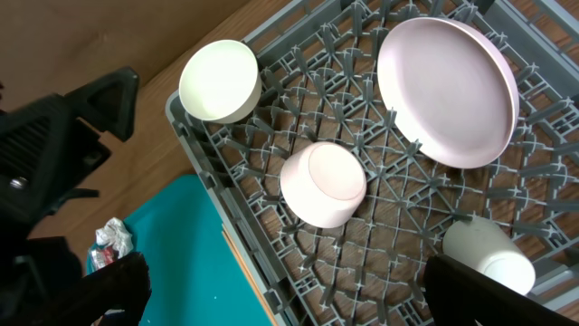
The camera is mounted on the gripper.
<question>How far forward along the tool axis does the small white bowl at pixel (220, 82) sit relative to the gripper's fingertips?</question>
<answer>35.7 centimeters in the pointing direction.</answer>
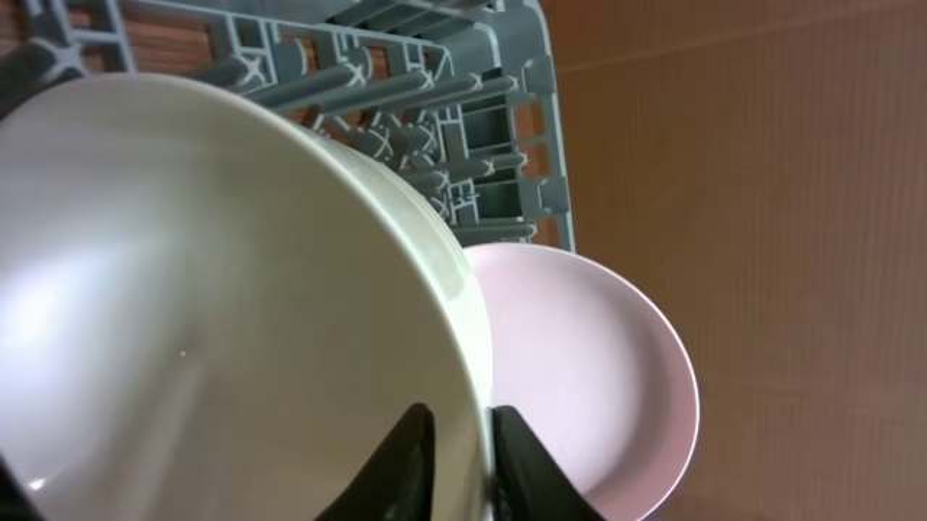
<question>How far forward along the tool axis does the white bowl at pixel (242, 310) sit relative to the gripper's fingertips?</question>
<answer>4.3 centimeters in the pointing direction.</answer>
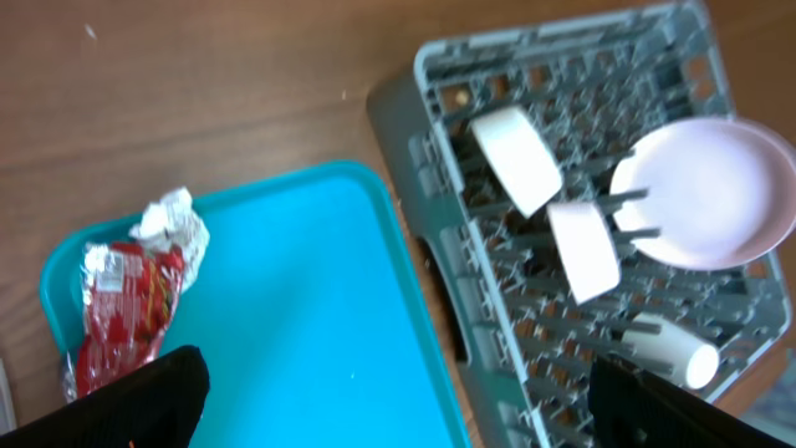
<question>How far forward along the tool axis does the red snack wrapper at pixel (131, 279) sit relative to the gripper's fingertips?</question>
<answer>19.1 centimeters in the pointing direction.</answer>
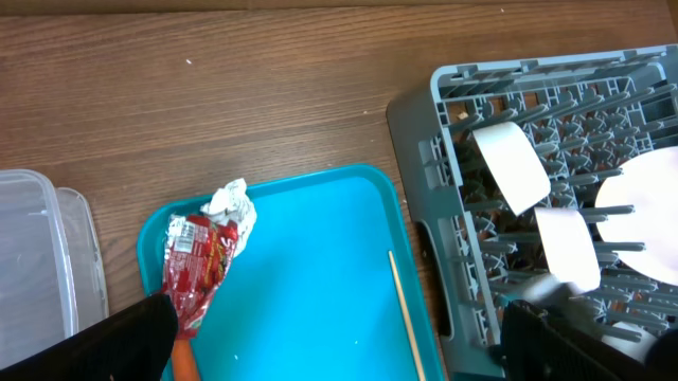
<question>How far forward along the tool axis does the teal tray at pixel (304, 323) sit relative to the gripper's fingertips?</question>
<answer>22.4 centimeters in the pointing direction.</answer>
